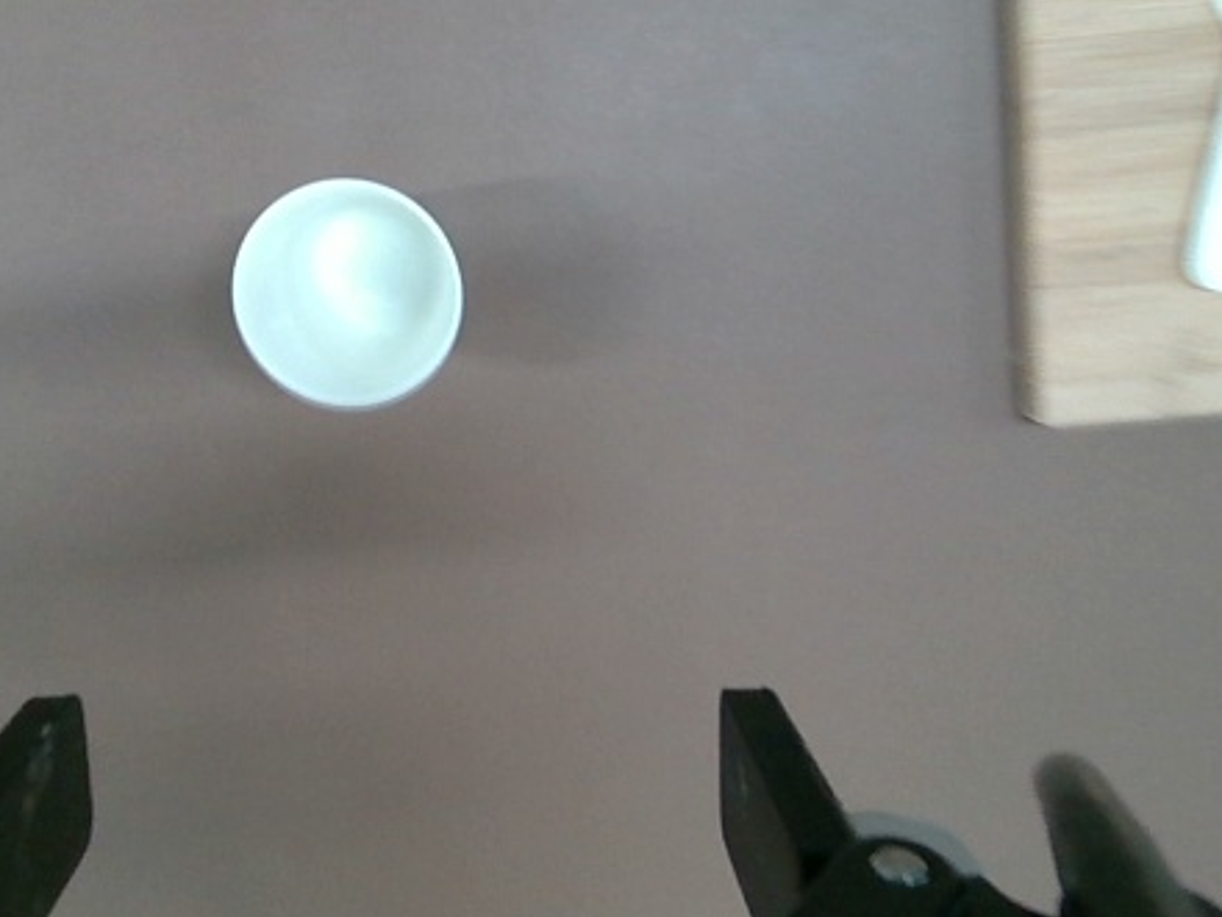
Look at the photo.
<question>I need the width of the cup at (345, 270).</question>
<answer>8.5 centimetres</answer>
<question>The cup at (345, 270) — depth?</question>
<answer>42.4 centimetres</answer>
